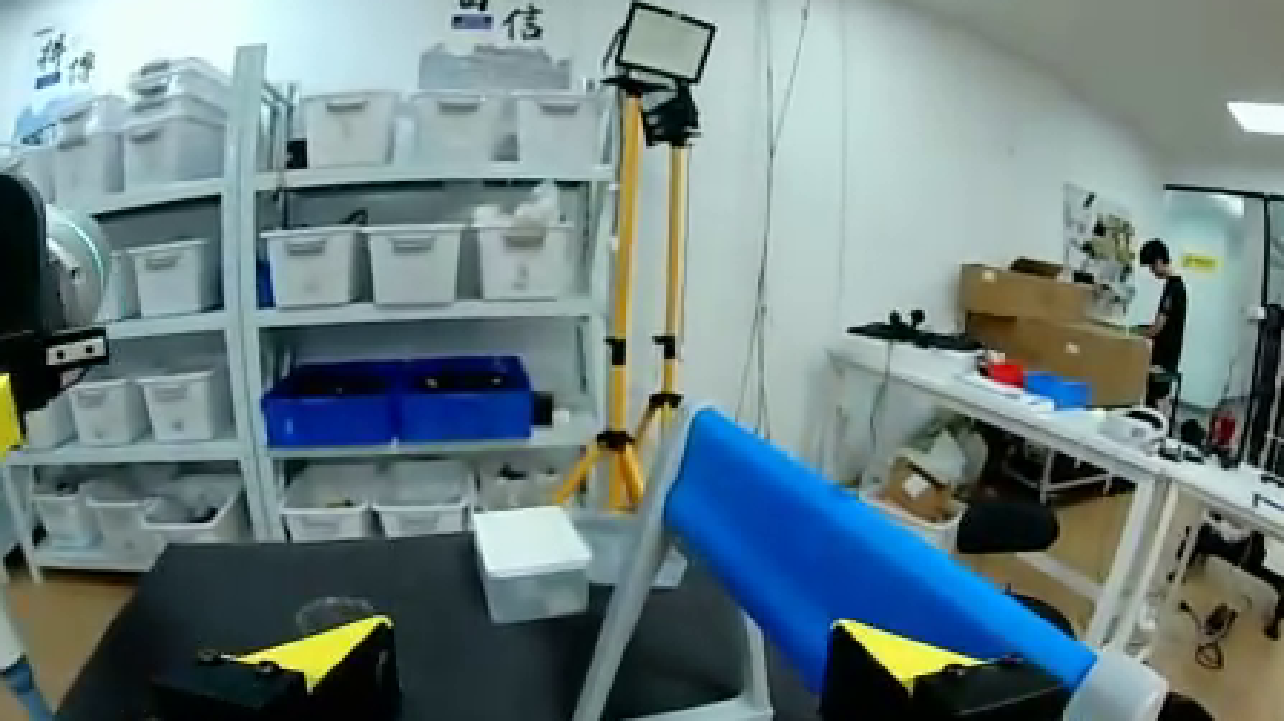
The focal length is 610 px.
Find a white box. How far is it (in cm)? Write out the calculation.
Pixel: (541, 555)
Opposite edges: (480, 569), (591, 552)
Size in the image = √((591 − 480)² + (569 − 552)²) = 112 px
Physical size ≈ 11.0 cm
Depth = focal length × physical size ÷ size in the image = 610 × 11.0 ÷ 112 = 59.9 cm
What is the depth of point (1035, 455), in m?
2.62
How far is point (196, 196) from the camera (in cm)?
142.5
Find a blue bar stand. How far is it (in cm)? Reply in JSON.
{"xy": [863, 561], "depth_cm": 19.6}
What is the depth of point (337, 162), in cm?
154.1
